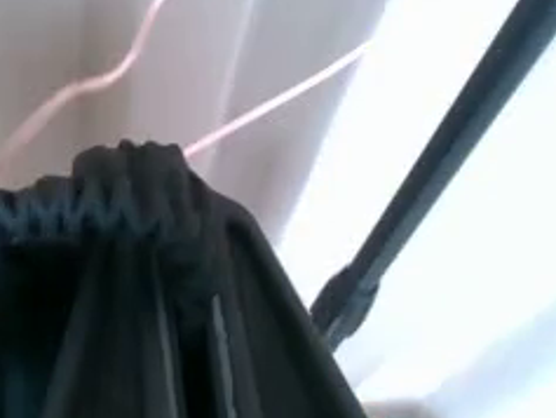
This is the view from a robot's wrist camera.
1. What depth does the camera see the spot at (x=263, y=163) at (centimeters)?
82.8
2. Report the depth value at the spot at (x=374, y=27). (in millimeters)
670
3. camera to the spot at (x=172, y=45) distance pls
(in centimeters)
73.9
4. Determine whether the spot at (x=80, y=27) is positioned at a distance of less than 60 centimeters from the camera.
no
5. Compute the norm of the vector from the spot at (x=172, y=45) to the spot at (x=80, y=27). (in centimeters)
9.5
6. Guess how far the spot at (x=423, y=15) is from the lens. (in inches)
25.4
